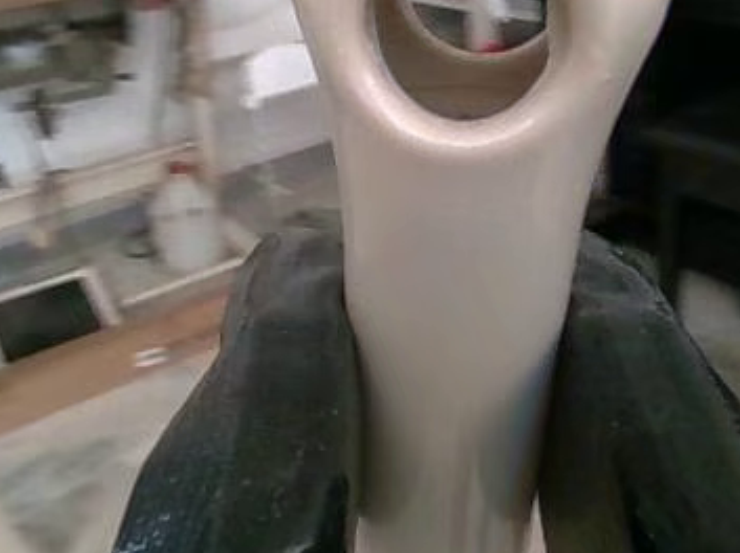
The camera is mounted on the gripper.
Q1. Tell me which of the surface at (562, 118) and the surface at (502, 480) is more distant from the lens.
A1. the surface at (502, 480)

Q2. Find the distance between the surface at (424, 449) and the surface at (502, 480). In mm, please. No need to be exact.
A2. 10 mm

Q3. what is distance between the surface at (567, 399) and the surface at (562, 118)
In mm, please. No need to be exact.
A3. 27 mm

